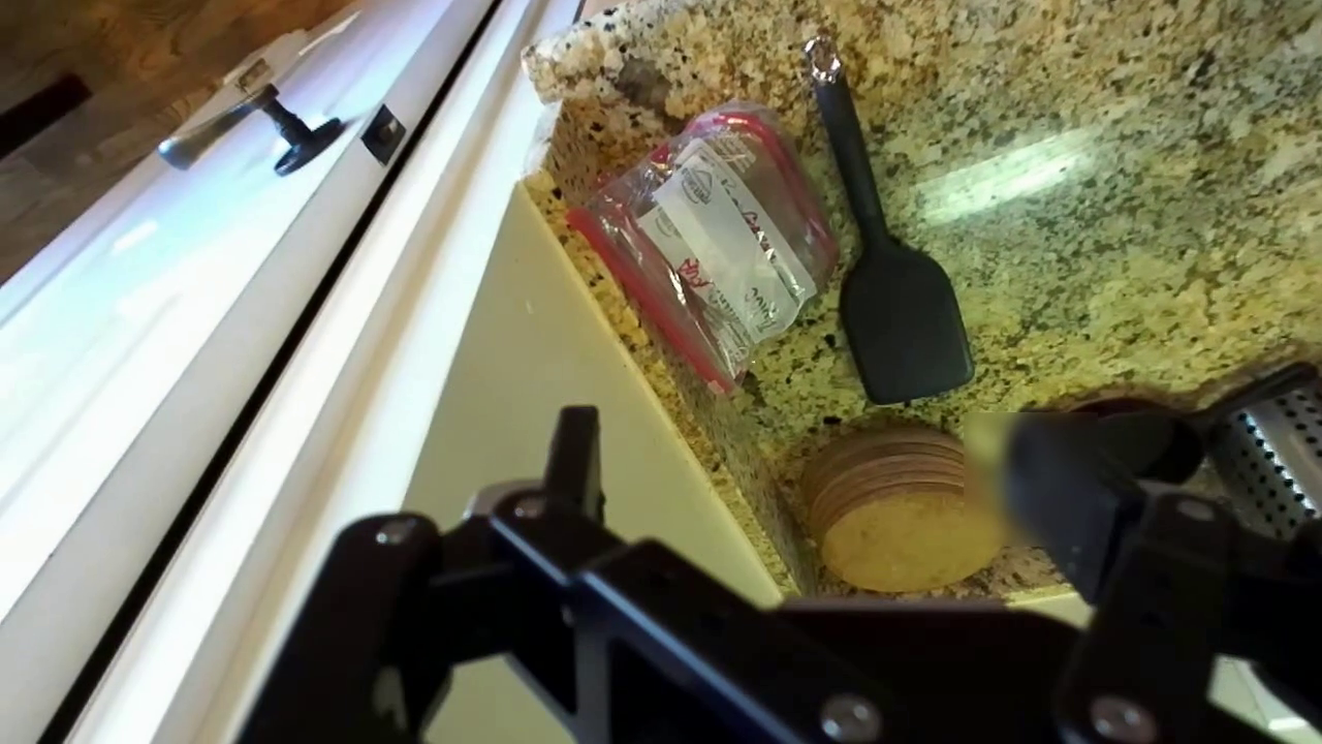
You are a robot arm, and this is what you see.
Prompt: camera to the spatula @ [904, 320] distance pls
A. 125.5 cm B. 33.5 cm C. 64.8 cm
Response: C

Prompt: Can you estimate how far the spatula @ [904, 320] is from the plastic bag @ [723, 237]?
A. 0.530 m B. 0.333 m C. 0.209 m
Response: C

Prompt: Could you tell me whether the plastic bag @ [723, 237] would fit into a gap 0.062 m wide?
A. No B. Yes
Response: A

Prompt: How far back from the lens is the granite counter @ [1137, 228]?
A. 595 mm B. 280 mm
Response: A

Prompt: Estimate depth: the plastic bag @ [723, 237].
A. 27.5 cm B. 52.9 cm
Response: B

